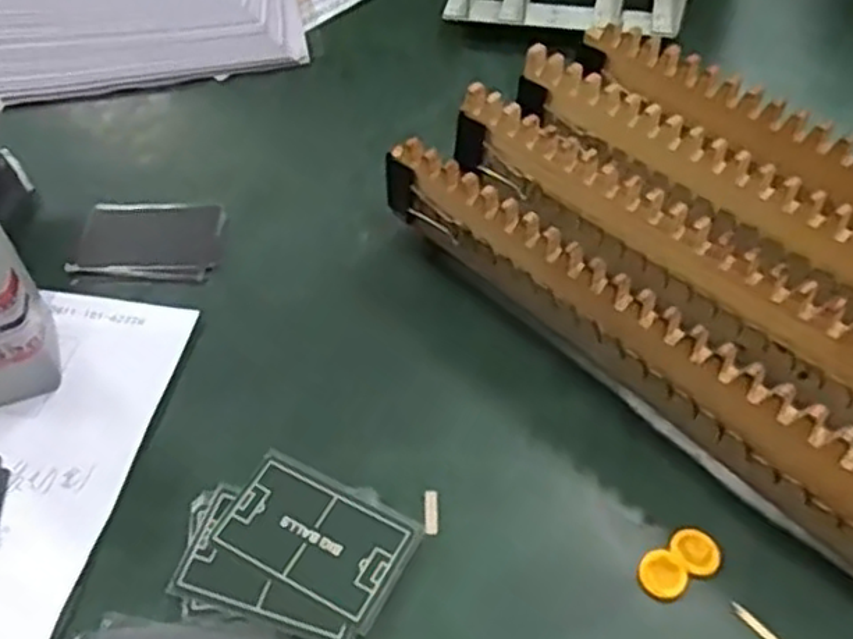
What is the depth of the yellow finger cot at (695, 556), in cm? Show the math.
Opposite edges: (677, 530), (714, 575)
True span ≈ 2.7 cm
Span in pixels = √((714 − 677)² + (575 − 530)²) = 58 px
Focal length ≈ 850 px
Distance = focal length × true span / span in pixels = 850 × 2.7 / 58 = 39.6 cm
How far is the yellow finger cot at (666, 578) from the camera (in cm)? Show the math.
Opposite edges: (663, 547), (663, 601)
True span ≈ 2.4 cm
Span in pixels = 601 − 547 = 54 px
Distance = focal length × true span / span in pixels = 850 × 2.4 / 54 = 37.8 cm
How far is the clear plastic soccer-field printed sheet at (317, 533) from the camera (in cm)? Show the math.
Opposite edges: (243, 489), (394, 584)
True span ≈ 8.4 cm
Span in pixels = √((394 − 243)² + (584 − 489)²) = 178 px
Distance = focal length × true span / span in pixels = 850 × 8.4 / 178 = 40.1 cm
